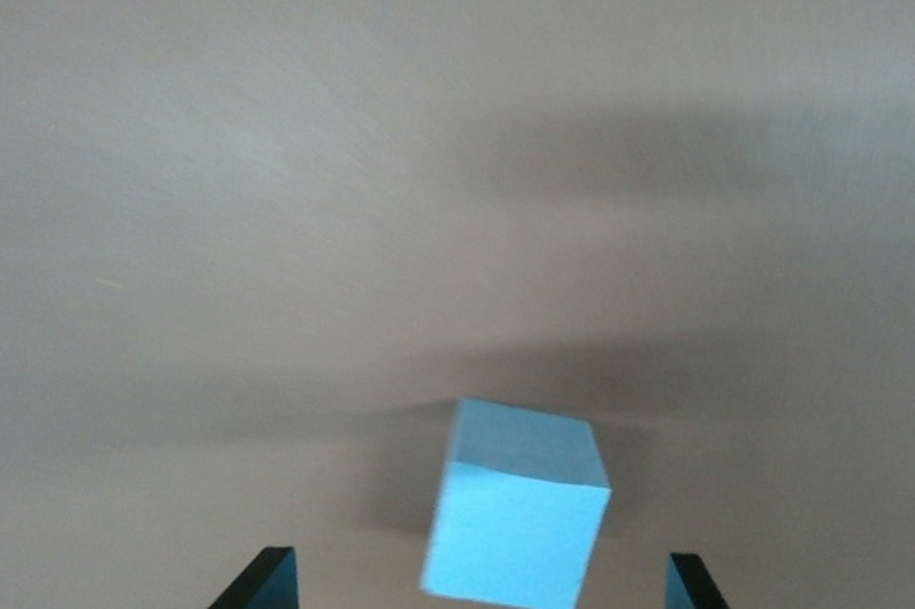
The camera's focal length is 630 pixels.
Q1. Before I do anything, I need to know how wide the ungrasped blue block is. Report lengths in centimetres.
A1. 6 cm

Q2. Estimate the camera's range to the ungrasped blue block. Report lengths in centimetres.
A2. 23 cm

